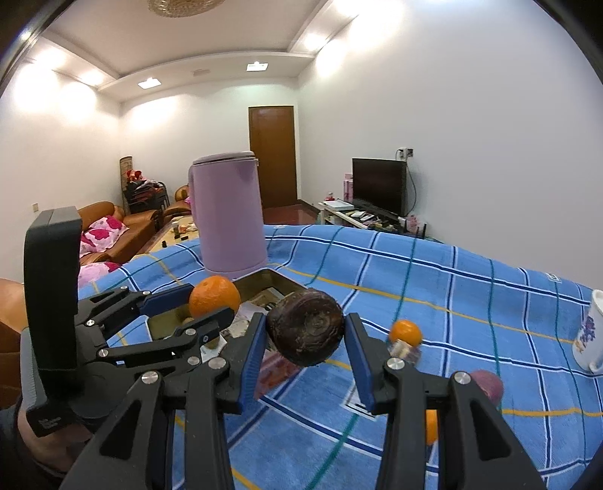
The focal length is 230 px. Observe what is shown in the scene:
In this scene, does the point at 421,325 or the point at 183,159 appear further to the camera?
the point at 183,159

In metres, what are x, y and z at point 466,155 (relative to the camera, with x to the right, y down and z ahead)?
(1.023, -0.657, 1.090)

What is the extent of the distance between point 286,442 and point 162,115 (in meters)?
4.842

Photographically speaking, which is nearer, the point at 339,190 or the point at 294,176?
the point at 339,190

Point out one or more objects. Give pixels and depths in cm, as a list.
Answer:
- dark purple-brown fruit [305, 327]: 11.0 cm
- blue checked cloth [471, 286]: 30.4 cm
- tin [271, 284]: 36.0 cm

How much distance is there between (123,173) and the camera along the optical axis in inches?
122.58

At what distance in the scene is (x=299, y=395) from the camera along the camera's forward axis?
19.9 centimetres

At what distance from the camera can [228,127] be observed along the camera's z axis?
3.612 meters

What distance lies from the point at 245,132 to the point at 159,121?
171.6 cm

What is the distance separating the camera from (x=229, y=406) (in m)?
0.062

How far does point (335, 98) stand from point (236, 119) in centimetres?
210.8

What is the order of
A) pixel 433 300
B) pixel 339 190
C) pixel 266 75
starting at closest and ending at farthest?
pixel 433 300 < pixel 339 190 < pixel 266 75

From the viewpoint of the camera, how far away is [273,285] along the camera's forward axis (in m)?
0.359

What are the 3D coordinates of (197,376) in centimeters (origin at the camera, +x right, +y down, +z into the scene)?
(-3.7, 4.0, 6.6)

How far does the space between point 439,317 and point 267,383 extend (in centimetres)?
24.5

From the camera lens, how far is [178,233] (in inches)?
67.50

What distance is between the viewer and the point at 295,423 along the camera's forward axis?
16.9cm

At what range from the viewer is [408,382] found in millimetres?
64
